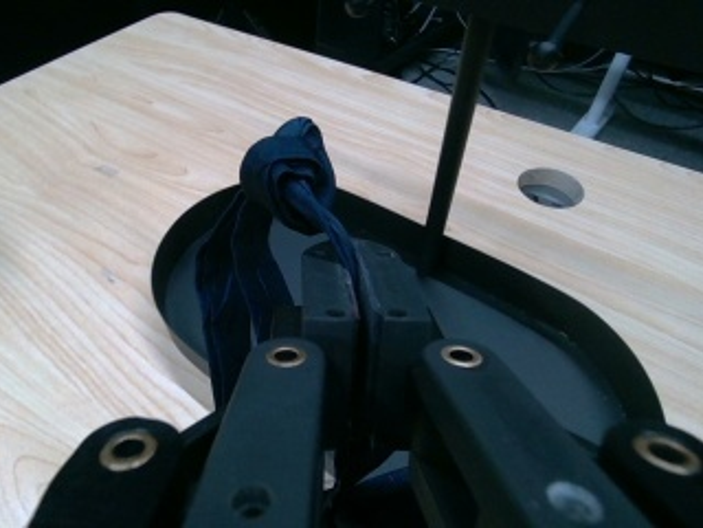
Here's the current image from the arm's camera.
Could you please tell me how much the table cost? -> I can't tell from the photo.
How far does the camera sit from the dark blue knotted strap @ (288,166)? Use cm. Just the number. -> 10.6
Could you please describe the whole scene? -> A dark gripper is holding a knotted piece of dark blue fabric over a black tray with a raised rim and a thin upright post. The tray sits on a light wood-grain table with a round hole in it. Behind the table, some cables can be seen in a dim area.
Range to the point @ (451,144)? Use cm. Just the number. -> 24.0
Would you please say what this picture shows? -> It shows a robot-style gripper pinching a knotted dark blue cloth strip above a black tray on a wooden-looking table.
